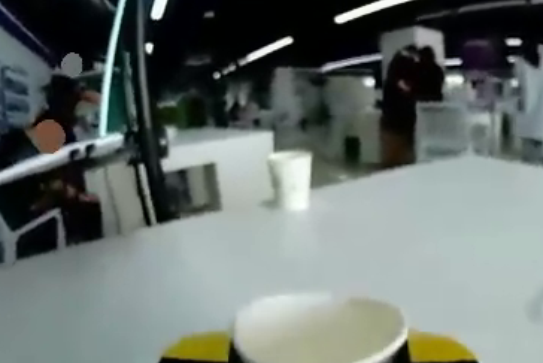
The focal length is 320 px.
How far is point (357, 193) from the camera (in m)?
0.558
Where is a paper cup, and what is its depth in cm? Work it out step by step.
Pixel: (291, 166)
Edge pixels: (272, 180), (309, 180)
Span in pixels = 309 - 272 = 37 px
Actual span ≈ 5.7 cm
Distance from the camera = focal length * actual span / span in pixels = 320 * 5.7 / 37 = 49.3 cm
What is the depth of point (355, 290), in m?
0.270
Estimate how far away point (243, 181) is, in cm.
188.8
